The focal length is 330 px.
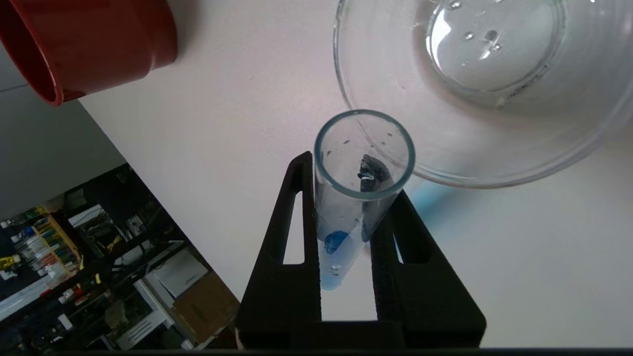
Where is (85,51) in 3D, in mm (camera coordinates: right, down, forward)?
(-143, -79, 196)

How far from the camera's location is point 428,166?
168 millimetres

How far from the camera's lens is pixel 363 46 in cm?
15.9

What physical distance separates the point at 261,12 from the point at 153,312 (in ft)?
9.416

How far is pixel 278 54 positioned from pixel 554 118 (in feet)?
0.477

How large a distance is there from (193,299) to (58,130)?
196.1cm

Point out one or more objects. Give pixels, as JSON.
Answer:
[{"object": "clear beaker", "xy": [374, 72]}]

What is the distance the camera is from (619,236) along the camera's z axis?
130 mm

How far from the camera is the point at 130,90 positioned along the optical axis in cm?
34.7

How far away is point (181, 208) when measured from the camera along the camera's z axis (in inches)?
16.46

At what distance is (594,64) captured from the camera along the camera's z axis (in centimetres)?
11.1

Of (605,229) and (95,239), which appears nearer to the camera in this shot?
(605,229)

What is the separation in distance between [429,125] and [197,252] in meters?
2.783

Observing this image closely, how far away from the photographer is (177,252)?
2586mm

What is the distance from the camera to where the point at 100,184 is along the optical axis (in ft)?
5.291

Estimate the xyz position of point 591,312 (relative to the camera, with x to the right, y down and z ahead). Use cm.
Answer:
(12.7, 6.2, 15.1)

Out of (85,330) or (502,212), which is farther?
(85,330)

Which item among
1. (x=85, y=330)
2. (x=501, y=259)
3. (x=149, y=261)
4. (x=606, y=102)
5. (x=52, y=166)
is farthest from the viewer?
(x=85, y=330)
